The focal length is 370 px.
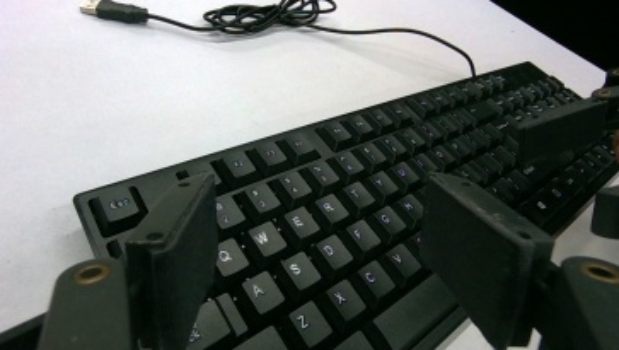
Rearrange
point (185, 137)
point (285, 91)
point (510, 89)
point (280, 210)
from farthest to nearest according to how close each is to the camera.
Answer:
1. point (510, 89)
2. point (285, 91)
3. point (185, 137)
4. point (280, 210)

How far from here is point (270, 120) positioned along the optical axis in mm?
242

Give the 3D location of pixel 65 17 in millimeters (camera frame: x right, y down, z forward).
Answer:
(-173, -111, 251)

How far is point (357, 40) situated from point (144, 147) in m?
0.24

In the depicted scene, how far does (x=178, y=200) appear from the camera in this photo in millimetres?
87

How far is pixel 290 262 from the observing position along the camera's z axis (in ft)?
0.51

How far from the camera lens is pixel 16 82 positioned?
0.654 ft

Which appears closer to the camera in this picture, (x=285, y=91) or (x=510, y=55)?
(x=285, y=91)

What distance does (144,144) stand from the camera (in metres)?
0.20

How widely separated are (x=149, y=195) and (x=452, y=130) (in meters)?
0.20

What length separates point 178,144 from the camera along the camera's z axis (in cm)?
20.5

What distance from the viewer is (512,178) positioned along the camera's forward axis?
0.24 meters

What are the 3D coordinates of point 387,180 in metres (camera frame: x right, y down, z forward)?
(0.042, 0.003, 0.204)

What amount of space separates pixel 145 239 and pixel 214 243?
40 mm

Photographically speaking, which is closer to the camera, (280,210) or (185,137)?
(280,210)

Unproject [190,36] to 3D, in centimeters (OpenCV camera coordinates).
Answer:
(-9.2, -10.7, 28.0)

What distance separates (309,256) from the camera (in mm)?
164

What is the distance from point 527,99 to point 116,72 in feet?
1.07

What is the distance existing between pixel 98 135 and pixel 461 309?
201 mm

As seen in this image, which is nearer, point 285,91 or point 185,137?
point 185,137

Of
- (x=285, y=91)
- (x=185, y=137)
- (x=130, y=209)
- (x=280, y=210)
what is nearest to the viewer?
(x=130, y=209)

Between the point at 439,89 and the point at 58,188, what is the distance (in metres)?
0.26

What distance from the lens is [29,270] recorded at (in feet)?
0.46
